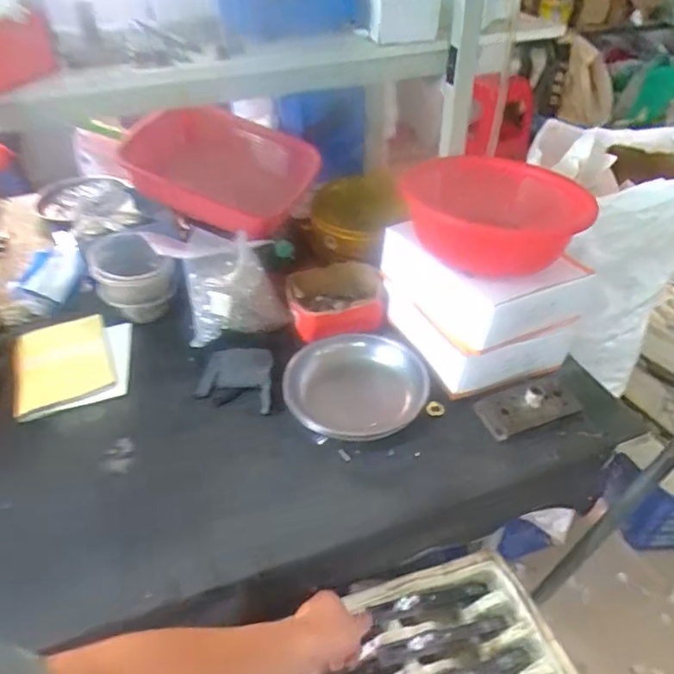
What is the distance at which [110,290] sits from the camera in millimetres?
871

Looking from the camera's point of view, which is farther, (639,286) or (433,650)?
(639,286)

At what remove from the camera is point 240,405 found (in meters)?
0.805

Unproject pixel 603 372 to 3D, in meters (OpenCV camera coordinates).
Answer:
(0.509, 0.068, 1.016)

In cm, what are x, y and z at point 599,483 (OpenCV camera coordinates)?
(37.9, 21.1, 76.9)

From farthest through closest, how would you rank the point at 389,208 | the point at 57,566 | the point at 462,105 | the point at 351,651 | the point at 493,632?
the point at 389,208 → the point at 462,105 → the point at 493,632 → the point at 57,566 → the point at 351,651

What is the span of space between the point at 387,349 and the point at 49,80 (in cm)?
55.8

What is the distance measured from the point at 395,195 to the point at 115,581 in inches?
35.89

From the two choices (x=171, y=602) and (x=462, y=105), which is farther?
(x=462, y=105)

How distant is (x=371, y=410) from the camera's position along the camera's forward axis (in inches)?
30.43

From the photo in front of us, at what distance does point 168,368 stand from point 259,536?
355mm

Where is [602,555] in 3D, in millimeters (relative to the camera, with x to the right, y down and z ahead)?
(638, 526, 1284)

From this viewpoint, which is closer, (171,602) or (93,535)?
(171,602)

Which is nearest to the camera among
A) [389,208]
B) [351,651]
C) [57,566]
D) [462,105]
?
[351,651]

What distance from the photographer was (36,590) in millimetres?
607

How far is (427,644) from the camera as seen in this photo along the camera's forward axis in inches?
26.17

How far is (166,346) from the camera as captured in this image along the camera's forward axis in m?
0.898

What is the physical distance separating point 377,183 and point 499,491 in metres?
0.708

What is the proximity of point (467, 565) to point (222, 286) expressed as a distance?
0.548 metres

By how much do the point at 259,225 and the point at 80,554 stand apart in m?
0.615

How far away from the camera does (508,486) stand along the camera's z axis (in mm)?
705

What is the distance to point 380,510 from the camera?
0.675m

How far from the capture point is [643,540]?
1290 millimetres
